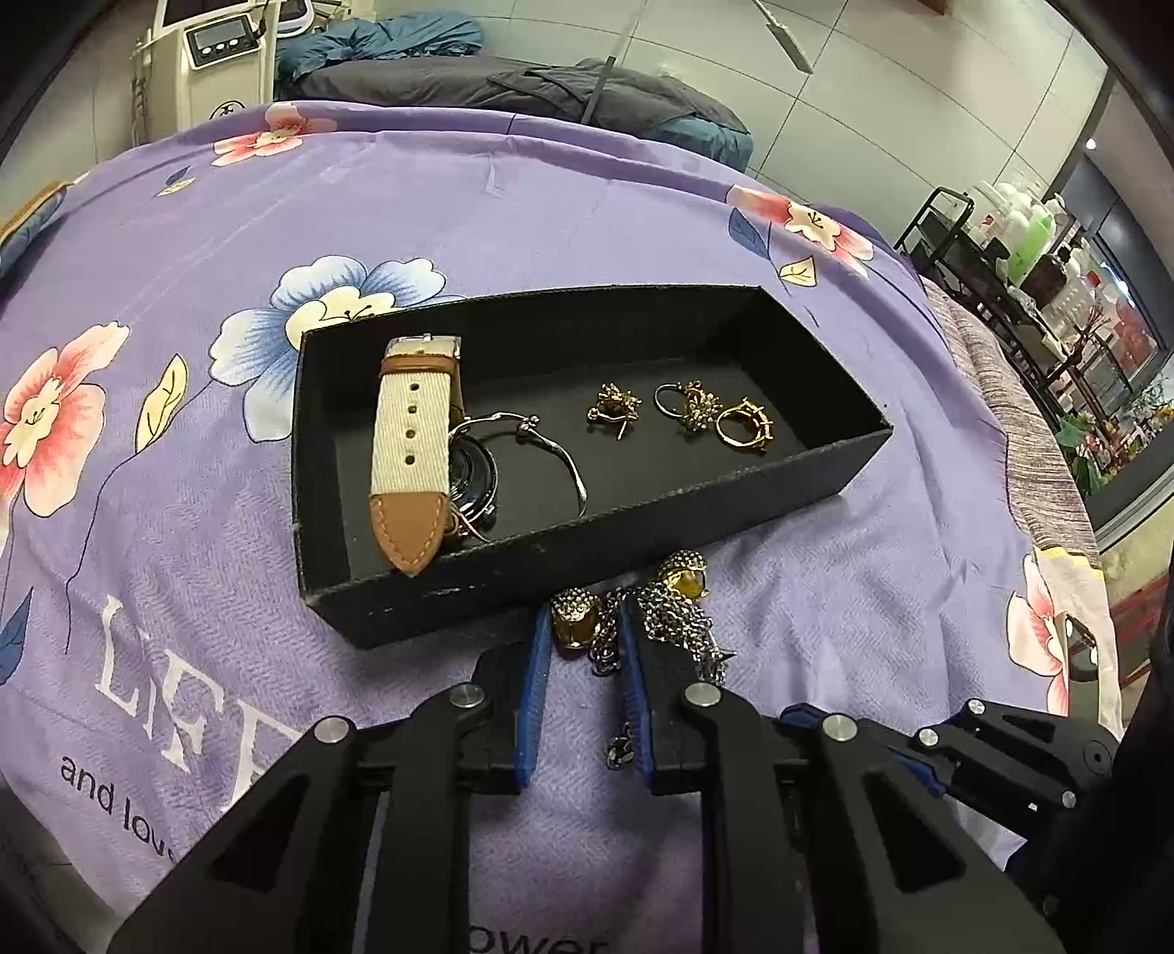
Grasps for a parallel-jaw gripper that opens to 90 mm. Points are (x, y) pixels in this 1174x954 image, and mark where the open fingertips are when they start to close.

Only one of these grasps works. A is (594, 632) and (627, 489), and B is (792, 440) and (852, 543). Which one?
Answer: A

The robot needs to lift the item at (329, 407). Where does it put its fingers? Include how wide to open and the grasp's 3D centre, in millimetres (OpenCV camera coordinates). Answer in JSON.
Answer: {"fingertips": [[637, 473], [701, 611]], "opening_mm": 48, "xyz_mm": [25, 13, 133]}

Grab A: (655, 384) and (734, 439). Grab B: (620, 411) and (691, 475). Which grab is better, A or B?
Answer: A

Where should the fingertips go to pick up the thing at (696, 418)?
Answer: [[663, 385], [722, 441]]

